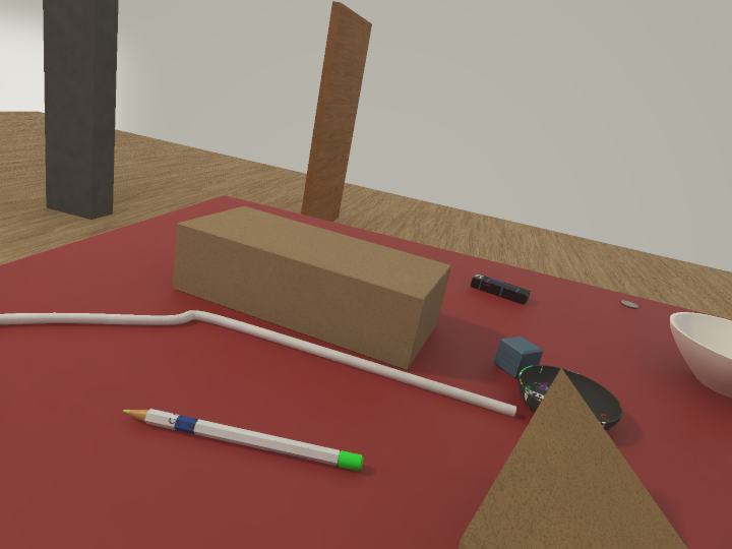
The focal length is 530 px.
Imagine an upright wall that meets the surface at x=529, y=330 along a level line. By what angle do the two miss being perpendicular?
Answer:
approximately 0 degrees
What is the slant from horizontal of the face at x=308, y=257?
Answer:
approximately 2 degrees
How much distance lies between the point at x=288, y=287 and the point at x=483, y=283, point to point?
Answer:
approximately 10 inches
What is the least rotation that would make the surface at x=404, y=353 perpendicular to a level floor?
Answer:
approximately 0 degrees
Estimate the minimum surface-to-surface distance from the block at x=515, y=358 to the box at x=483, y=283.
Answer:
approximately 5 inches
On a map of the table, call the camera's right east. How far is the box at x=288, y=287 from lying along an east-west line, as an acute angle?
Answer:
approximately 20 degrees
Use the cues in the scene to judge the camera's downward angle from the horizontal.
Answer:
approximately 19 degrees
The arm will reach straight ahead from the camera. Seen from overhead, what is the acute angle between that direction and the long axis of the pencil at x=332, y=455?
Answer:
approximately 88 degrees
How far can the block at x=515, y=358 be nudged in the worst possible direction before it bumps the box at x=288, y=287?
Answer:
approximately 2 inches
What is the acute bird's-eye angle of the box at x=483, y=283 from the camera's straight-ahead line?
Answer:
approximately 66 degrees
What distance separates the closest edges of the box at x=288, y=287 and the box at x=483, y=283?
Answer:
approximately 5 inches
